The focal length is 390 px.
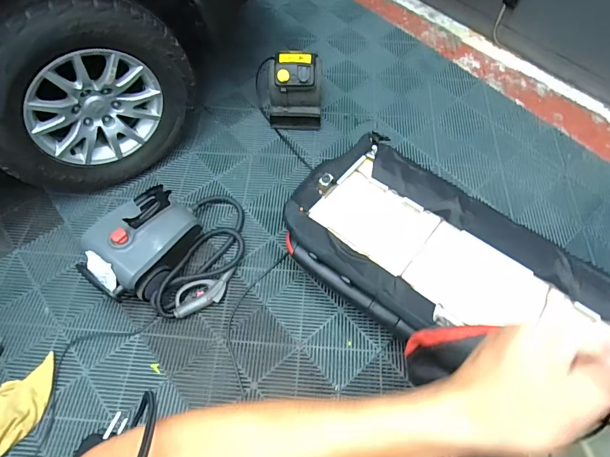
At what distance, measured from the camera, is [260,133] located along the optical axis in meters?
1.758

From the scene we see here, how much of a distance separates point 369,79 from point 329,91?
21.5cm

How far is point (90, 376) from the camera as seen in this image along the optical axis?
1.264 metres

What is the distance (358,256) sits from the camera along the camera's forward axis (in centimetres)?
121.0

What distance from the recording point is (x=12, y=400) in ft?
3.811

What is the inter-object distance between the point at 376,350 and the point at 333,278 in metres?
0.287

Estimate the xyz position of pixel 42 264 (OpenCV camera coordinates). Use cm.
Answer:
(-95.0, 13.1, 142.8)

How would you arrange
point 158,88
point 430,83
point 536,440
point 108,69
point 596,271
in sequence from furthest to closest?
point 430,83 → point 158,88 → point 108,69 → point 596,271 → point 536,440

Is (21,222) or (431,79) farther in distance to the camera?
(431,79)

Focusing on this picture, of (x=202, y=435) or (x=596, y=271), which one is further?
(x=596, y=271)

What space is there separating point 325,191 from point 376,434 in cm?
112.6

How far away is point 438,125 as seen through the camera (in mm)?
1758

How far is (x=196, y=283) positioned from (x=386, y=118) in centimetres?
109.8

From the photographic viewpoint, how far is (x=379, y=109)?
1825 millimetres

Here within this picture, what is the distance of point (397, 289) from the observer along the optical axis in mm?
1167

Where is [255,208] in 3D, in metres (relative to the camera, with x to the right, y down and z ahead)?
(-0.197, -0.079, 1.583)

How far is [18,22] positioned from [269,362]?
120.9 centimetres

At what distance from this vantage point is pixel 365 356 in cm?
130.5

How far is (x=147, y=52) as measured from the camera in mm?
1287

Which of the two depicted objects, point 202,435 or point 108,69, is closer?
point 202,435

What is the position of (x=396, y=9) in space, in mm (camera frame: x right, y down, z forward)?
(506, -1205, 2174)

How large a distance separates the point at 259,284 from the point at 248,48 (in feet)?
4.433

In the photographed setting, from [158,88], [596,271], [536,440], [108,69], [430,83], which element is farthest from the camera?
[430,83]
